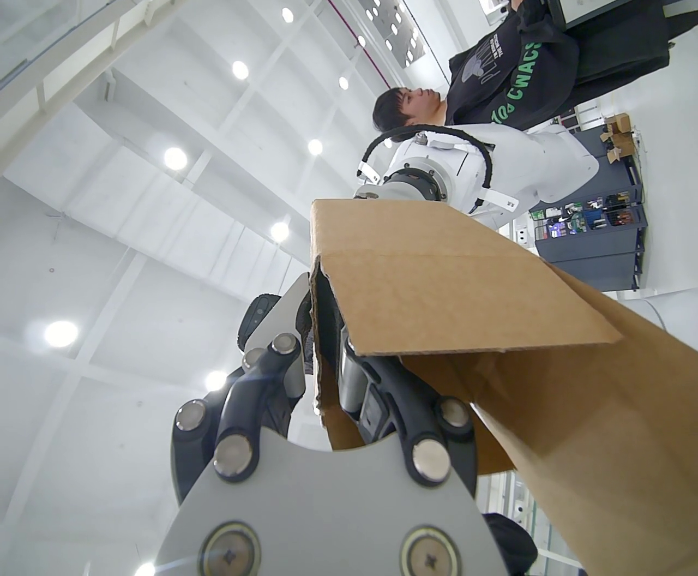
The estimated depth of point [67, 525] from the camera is 405.7 centimeters.
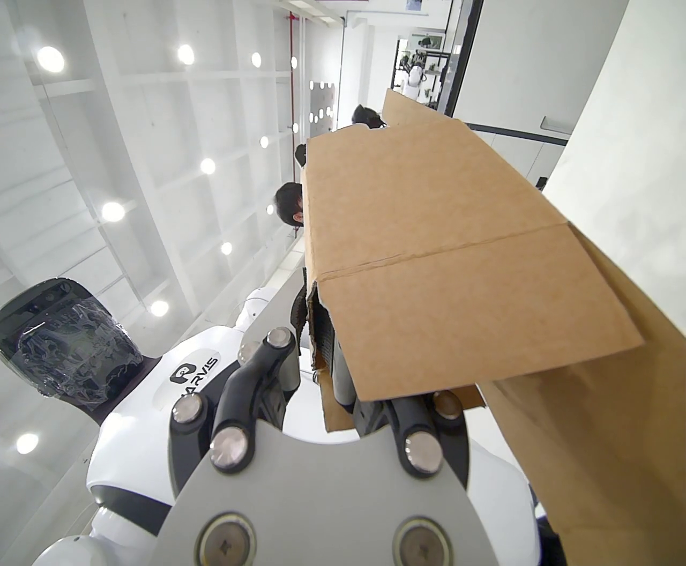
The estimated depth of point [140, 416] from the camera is 33.2 centimeters.
